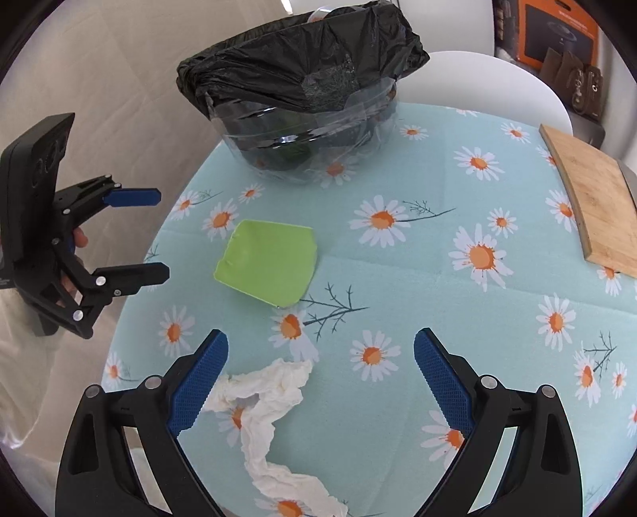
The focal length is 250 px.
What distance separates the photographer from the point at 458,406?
63 millimetres

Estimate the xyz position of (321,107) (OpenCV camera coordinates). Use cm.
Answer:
(0.3, -13.3, 17.7)

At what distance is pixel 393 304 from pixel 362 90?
0.625 feet

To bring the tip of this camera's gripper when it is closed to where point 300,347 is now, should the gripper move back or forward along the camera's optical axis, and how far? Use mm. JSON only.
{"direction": "forward", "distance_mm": 71}

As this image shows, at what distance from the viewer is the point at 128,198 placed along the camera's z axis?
0.174 meters

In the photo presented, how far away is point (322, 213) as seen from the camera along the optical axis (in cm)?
26.0

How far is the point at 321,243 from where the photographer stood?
0.793ft

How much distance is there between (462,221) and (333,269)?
0.452 ft

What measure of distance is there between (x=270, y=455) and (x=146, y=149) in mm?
640

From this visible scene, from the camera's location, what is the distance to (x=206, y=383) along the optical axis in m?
0.085

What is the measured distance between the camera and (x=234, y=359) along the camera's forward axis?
8.26 inches

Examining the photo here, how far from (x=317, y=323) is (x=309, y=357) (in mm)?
30

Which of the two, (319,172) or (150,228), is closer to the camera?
(319,172)

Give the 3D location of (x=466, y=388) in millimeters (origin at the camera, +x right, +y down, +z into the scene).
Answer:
(50, 42, 63)

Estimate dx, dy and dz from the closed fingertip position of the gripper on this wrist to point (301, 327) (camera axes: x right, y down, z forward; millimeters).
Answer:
(-15, 19, 79)

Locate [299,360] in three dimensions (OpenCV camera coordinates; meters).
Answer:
(-0.015, 0.081, 0.196)

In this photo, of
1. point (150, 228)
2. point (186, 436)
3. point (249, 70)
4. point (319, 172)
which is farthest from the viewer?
point (150, 228)

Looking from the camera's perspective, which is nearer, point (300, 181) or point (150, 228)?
point (300, 181)

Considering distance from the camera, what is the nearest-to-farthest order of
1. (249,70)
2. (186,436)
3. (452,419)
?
1. (452,419)
2. (249,70)
3. (186,436)

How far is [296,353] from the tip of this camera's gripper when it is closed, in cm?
8.2

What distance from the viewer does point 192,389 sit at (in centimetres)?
7.3

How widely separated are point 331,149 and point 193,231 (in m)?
0.214

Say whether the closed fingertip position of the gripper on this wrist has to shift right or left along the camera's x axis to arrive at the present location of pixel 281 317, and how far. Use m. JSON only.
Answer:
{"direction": "left", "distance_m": 0.034}

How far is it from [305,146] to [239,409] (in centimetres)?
26.6

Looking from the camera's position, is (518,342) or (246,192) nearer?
(518,342)

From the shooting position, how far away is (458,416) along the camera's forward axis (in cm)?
6.1

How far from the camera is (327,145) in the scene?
0.779 ft
